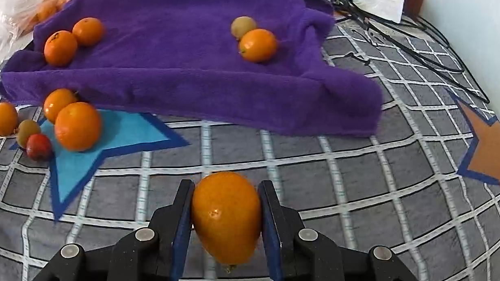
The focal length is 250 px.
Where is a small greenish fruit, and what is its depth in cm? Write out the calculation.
Location: (243, 26)
Edge pixels: (231, 33), (253, 18)
Size in the image = √((253 - 231)² + (33 - 18)²) = 27 px
Real size ≈ 2.7 cm
Depth = focal length × real size / size in the image = 250 × 2.7 / 27 = 25.0 cm
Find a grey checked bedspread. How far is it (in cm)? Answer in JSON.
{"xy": [221, 140], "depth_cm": 17.8}
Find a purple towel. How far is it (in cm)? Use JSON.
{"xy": [181, 59], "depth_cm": 23.4}
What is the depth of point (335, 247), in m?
0.07
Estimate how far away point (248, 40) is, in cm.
21.5
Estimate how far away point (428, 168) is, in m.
0.14
